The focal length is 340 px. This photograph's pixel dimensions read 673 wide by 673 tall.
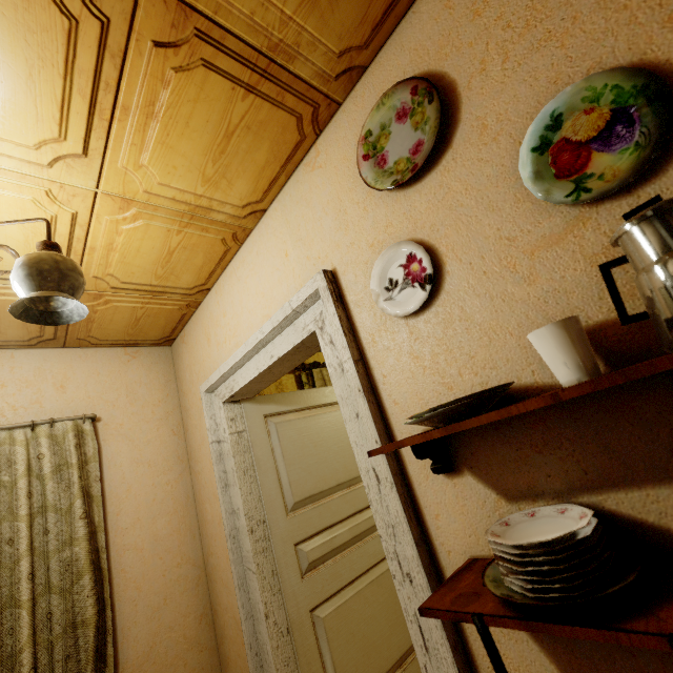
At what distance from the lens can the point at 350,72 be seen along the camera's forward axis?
1.35 m

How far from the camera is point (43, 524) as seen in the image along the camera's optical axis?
205cm

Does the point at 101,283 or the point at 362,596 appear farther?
the point at 362,596

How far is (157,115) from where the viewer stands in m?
1.28

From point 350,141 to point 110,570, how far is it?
115 inches

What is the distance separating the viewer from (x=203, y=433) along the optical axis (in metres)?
2.55

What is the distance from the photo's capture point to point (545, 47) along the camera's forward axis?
0.90 m

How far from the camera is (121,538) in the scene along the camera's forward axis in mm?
2297

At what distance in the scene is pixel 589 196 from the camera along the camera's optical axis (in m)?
0.80

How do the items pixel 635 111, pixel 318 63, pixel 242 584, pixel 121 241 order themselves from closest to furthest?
pixel 635 111
pixel 318 63
pixel 121 241
pixel 242 584

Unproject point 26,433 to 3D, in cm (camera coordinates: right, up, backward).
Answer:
(-198, -62, -215)

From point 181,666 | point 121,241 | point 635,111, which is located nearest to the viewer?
point 635,111

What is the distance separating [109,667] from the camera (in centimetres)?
195

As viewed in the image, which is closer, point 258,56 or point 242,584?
point 258,56

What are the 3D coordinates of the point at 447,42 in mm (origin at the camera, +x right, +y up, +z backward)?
(363, 962, -1102)

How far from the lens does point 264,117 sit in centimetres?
141

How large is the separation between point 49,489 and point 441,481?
7.93ft

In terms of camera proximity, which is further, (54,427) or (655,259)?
(54,427)

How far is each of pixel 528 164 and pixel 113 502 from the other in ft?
9.87

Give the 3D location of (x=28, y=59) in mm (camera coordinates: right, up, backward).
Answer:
(-938, 845, -1026)

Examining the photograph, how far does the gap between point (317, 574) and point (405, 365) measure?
5.71 feet

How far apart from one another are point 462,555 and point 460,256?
0.95 meters

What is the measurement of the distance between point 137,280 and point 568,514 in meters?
2.36
